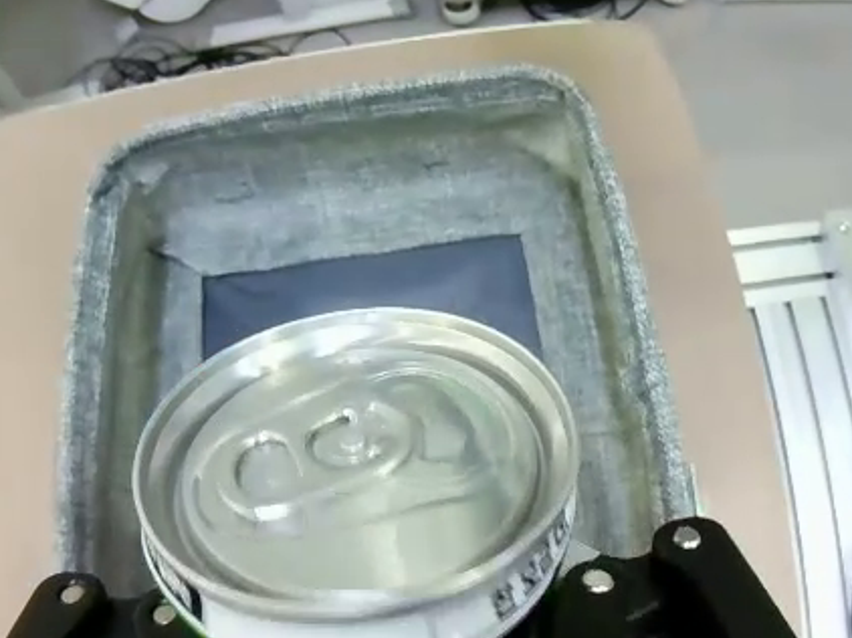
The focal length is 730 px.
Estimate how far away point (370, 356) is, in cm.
11.6
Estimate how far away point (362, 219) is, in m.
0.359
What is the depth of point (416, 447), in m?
0.099
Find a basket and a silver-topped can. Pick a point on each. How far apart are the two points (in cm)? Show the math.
Basket: at (103, 483), depth ~ 27.9 cm
Silver-topped can: at (356, 511), depth ~ 9.2 cm
Offset in the image plane ~ 10.5 cm
Depth offset = 27.9 - 9.2 = 18.7 cm
Total distance = sqrt(offset in the image plane**2 + depth offset**2) = sqrt(10.5**2 + 18.7**2) = 21.4 cm
